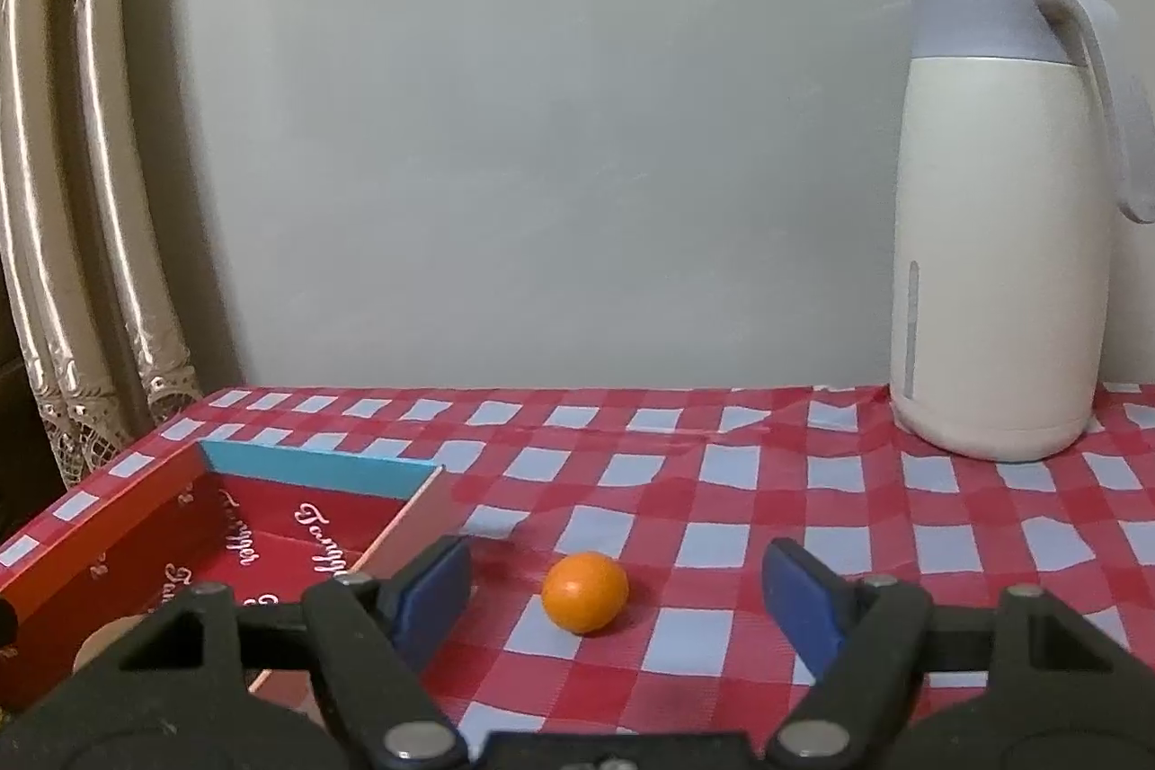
Q: How far into the scene is the checked tablecloth at (1086, 545), counting from the camera?
A: About 9.6 inches
Q: Grasp planning: width of the small orange fruit at (585, 592)?
A: About 1.4 inches
